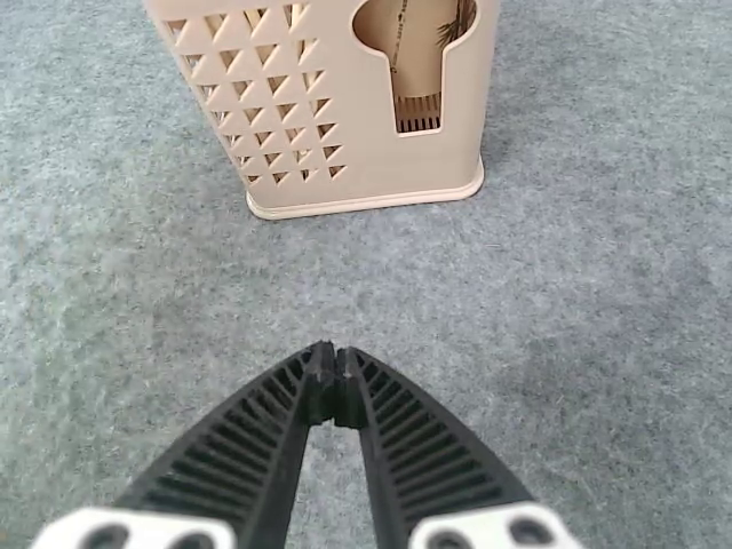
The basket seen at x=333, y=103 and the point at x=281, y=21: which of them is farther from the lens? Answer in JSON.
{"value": "basket seen at x=333, y=103"}

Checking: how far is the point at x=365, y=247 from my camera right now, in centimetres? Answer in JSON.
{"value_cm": 29.5}

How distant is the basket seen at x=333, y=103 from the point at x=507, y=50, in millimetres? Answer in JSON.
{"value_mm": 181}

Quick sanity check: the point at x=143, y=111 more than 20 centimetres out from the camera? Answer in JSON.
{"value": true}

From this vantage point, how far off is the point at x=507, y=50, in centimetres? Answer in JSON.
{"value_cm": 36.0}

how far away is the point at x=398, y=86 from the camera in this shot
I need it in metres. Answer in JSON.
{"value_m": 0.238}

